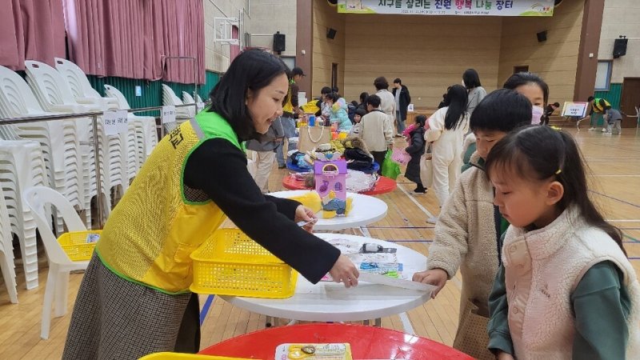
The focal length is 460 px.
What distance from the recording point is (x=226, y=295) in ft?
4.32

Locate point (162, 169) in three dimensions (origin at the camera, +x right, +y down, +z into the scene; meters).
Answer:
(-0.41, -0.03, 1.22)

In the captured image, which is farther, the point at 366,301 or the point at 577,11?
the point at 577,11

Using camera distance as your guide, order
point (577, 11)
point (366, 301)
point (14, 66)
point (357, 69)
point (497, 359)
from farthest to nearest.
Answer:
point (357, 69) → point (577, 11) → point (14, 66) → point (366, 301) → point (497, 359)

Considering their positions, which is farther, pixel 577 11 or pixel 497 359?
pixel 577 11

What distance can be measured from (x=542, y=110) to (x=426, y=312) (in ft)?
4.76

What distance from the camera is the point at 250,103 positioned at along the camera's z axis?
1.29 m

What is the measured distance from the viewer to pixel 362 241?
1.89 meters

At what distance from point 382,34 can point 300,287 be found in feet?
57.9

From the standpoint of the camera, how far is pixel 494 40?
59.3ft

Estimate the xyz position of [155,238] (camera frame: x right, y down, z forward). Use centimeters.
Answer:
(-43, 15, 122)

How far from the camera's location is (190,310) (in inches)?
57.6

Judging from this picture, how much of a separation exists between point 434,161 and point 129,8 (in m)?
4.40

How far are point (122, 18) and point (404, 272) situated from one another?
5.54 m

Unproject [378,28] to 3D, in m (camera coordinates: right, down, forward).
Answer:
(2.25, -5.81, 17.77)

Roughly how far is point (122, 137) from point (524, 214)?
4.34 meters

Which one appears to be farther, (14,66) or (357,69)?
(357,69)

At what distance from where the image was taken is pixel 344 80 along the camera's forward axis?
18.0 m

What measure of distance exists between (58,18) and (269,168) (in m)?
2.52

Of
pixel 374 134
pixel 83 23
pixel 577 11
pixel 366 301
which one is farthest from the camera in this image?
pixel 577 11

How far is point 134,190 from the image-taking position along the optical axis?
128 centimetres

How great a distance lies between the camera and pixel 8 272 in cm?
282

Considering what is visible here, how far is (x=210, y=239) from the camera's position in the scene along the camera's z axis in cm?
143
